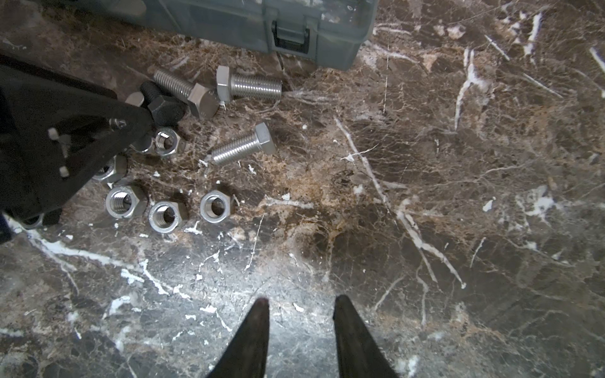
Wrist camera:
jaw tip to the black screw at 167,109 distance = 16.8 cm
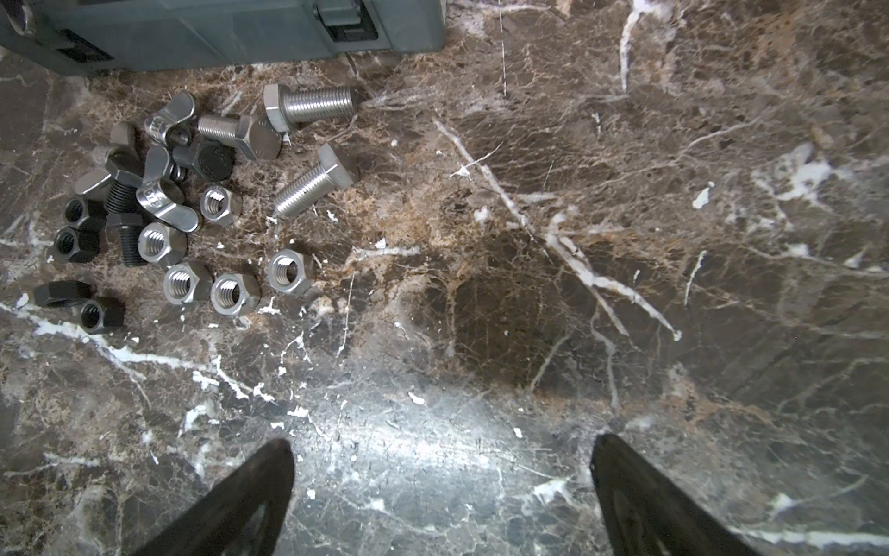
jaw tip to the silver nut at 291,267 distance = 14.8 cm
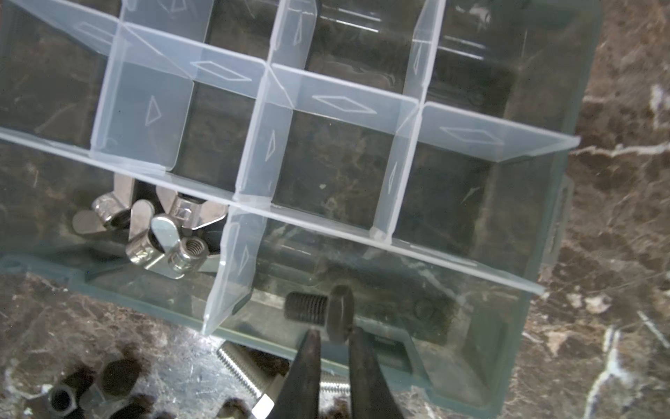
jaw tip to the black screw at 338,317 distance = 1.1 cm
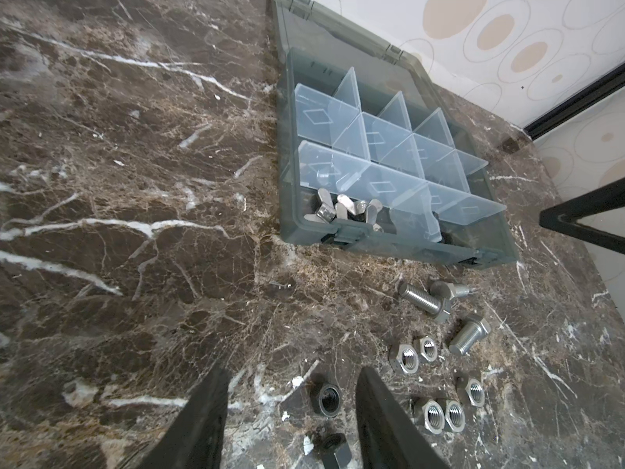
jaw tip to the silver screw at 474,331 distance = 27.8 cm
